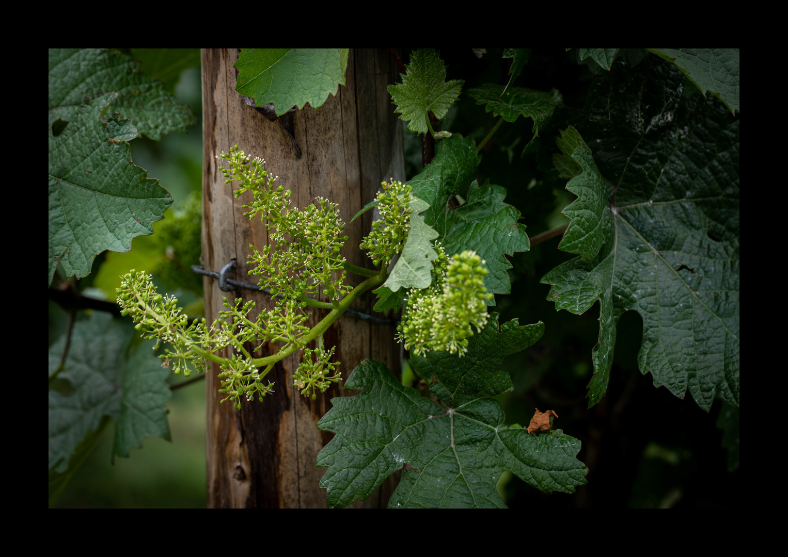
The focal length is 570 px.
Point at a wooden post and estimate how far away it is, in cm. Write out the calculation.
Pixel: (340, 178)
Edge pixels: (268, 505), (353, 52)
Apparent size = √((353 − 268)² + (505 − 52)²) = 461 px
True size ≈ 24.8 cm
Depth = focal length × true size ÷ apparent size = 570 × 24.8 ÷ 461 = 30.7 cm
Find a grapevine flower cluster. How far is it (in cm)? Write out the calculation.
Pixel: (296, 290)
Edge pixels: (123, 312), (482, 265)
Apparent size = √((482 − 123)² + (312 − 265)²) = 362 px
True size ≈ 15.7 cm
Depth = focal length × true size ÷ apparent size = 570 × 15.7 ÷ 362 = 24.7 cm
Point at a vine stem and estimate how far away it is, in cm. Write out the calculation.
Pixel: (305, 338)
Edge pixels: (212, 361), (385, 278)
Apparent size = √((385 − 212)² + (361 − 278)²) = 192 px
True size ≈ 8.9 cm
Depth = focal length × true size ÷ apparent size = 570 × 8.9 ÷ 192 = 26.4 cm
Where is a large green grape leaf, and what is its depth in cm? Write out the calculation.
Pixel: (659, 230)
Edge pixels: (640, 66), (681, 396)
Apparent size = √((681 − 640)² + (396 − 66)²) = 333 px
True size ≈ 17.9 cm
Depth = focal length × true size ÷ apparent size = 570 × 17.9 ÷ 333 = 30.6 cm
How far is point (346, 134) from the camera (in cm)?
29.8
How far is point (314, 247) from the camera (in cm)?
25.2
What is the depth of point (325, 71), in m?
0.27
